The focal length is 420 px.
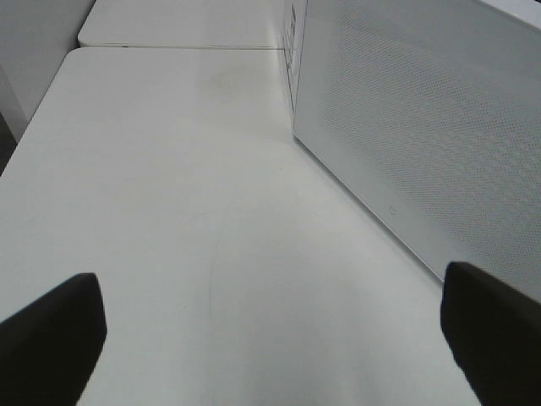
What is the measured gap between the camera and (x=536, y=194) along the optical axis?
28.6cm

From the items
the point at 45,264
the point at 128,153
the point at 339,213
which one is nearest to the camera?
the point at 45,264

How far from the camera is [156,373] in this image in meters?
0.35

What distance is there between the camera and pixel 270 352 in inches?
14.31

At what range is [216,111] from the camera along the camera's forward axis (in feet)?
1.94

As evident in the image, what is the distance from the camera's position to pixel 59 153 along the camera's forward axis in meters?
0.52

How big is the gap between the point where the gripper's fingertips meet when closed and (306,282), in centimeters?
29.9

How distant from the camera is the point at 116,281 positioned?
0.41 metres

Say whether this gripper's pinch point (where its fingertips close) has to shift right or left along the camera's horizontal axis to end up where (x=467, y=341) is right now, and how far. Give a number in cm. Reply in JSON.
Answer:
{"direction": "right", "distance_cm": 5.1}

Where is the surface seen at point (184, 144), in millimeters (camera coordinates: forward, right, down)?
(543, -110, -53)

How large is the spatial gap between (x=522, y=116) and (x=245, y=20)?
1.975 ft

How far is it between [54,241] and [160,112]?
9.04 inches

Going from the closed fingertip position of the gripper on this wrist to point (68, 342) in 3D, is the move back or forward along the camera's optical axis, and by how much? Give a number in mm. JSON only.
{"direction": "back", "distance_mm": 20}

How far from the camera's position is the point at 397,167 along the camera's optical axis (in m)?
0.40

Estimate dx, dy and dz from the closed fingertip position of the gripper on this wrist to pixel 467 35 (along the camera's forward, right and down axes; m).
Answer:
(0.164, 0.135, -0.133)

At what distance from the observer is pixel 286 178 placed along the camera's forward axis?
50.8 cm

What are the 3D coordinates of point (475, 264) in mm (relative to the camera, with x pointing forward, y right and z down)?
(354, 174, 67)

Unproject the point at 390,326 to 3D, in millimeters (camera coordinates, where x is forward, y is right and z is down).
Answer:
(383, 111, 130)

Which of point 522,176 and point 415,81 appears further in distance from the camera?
point 415,81

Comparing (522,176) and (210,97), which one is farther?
(210,97)

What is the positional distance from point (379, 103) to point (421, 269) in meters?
0.17

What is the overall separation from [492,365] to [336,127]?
1.235ft

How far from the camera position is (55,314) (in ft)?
0.31

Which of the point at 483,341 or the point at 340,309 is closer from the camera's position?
the point at 483,341

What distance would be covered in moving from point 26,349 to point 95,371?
0.995 ft

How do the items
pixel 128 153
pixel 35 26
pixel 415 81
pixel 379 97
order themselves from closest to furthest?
1. pixel 415 81
2. pixel 379 97
3. pixel 128 153
4. pixel 35 26

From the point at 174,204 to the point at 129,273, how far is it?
0.10 meters
